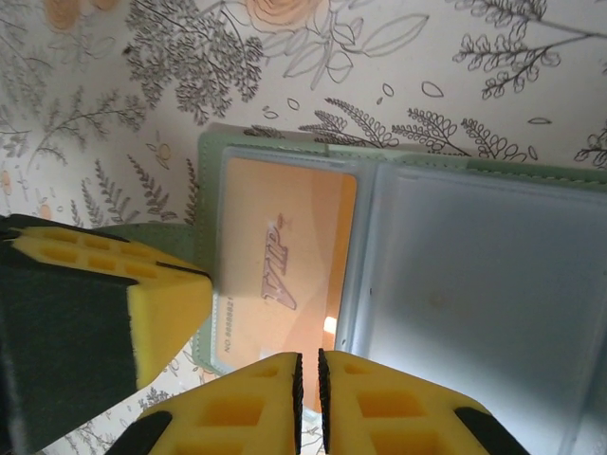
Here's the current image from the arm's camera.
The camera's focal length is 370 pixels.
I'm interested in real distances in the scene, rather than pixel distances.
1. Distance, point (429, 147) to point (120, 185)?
Approx. 6.1 in
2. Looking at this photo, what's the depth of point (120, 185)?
Approx. 7.5 in
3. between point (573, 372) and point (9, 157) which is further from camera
Point (9, 157)
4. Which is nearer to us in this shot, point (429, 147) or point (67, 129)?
Point (429, 147)
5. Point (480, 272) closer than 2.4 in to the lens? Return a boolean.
False
